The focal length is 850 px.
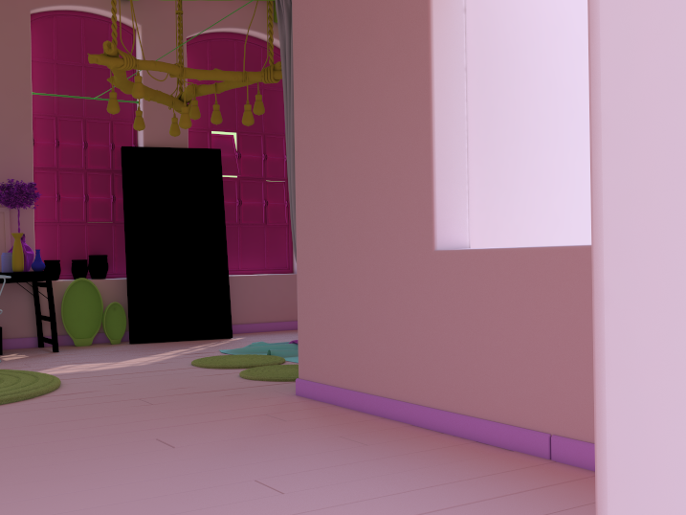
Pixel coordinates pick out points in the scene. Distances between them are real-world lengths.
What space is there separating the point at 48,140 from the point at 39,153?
181mm

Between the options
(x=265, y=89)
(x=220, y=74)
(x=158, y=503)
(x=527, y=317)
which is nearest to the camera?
(x=158, y=503)

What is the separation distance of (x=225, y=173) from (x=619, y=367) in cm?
984

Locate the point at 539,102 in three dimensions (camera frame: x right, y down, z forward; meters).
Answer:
(1.12, -0.88, 4.89)

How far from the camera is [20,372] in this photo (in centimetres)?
651

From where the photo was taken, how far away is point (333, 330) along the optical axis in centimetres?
518

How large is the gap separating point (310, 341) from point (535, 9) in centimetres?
241

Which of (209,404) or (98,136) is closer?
(209,404)

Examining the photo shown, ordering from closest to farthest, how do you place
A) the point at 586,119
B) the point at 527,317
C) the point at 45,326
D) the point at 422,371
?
1. the point at 527,317
2. the point at 422,371
3. the point at 586,119
4. the point at 45,326

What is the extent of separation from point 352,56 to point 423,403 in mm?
2034

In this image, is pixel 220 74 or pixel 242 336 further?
pixel 242 336

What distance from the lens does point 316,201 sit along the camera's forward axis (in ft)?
17.5

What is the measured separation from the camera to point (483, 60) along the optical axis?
4661 mm

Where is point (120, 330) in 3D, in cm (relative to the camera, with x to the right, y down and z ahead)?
(-245, 81, 928)

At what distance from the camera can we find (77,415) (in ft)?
16.1

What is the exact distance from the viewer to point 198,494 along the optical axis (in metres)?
3.23

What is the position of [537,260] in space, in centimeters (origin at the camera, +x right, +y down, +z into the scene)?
(86, 1, 376)

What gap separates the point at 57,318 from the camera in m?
9.10

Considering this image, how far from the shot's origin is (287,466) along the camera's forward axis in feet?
12.0

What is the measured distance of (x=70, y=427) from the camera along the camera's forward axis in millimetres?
4569

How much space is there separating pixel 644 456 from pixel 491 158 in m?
4.11

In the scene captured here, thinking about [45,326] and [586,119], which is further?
[45,326]

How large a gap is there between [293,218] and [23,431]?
7.02 feet
